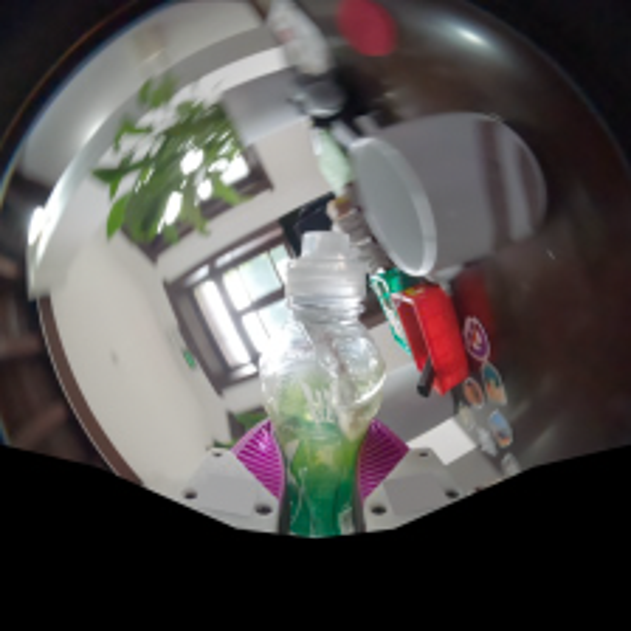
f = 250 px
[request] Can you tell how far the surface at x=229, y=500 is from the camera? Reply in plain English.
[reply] Somewhere near 2.3 inches.
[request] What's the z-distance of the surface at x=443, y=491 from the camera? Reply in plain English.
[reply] The camera is 2.3 inches from the surface at x=443, y=491.
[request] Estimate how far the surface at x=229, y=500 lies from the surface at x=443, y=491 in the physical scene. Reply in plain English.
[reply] Around 2.9 inches, point to point.
